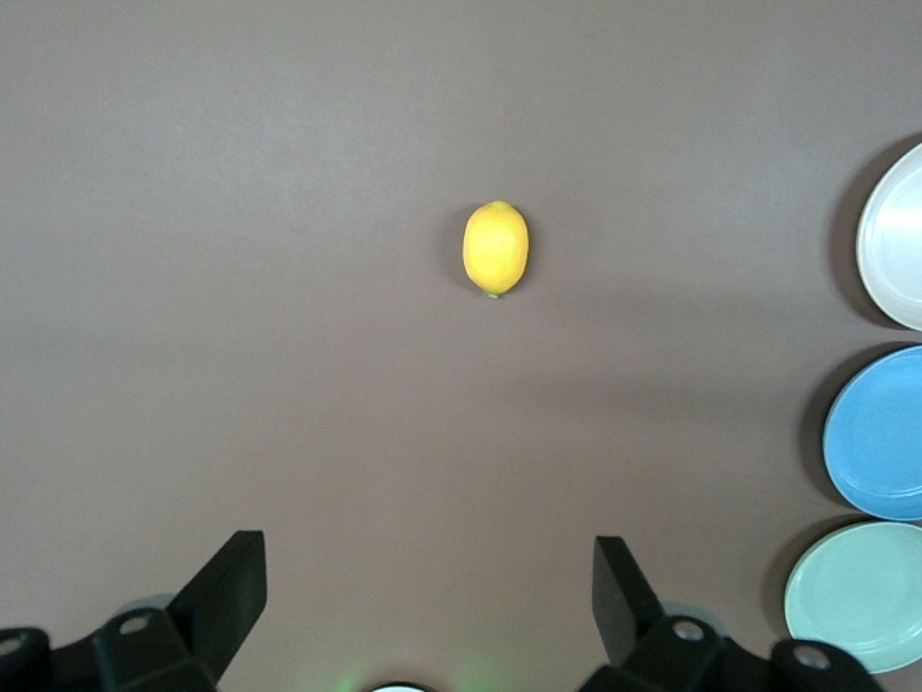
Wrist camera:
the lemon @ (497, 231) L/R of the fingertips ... right
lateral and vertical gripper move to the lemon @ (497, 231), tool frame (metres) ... 0.04 to the right; 0.14 up
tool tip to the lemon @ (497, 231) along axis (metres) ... 0.36
